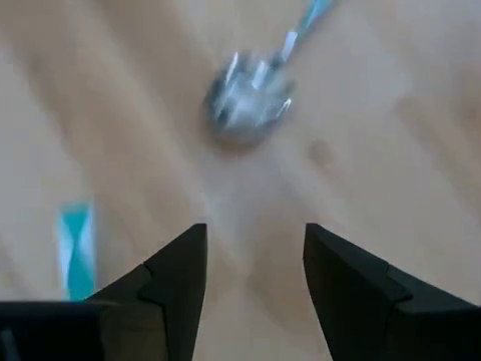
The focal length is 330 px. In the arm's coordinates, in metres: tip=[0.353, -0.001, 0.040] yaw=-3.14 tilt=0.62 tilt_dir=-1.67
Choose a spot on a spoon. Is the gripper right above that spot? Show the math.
Spoon: at (249, 96)
Going straight down, the gripper lands at: (243, 244)
Error right in the image ≈ 0.002 m
Error up in the image ≈ 0.074 m
Image right, in the arm's axes = (cos(yaw), sin(yaw)) = (cos(-3.14), sin(-3.14)) = (-1.000, -0.002)
Image up, in the arm's axes = (-sin(yaw), cos(yaw)) = (0.002, -1.000)
Move = error right * image right + error up * image up = 0.002 * (-1.000, -0.002) + 0.074 * (0.002, -1.000) = (-0.002, -0.074) m
Target = tip + move = (0.353, -0.001) + (-0.002, -0.074) = (0.351, -0.075) m
Length of the move = sqrt((-0.002)^2 + (-0.074)^2) = 0.074 m
Lined up (within 0.02 m)? 0.074 >= 0.02, so no
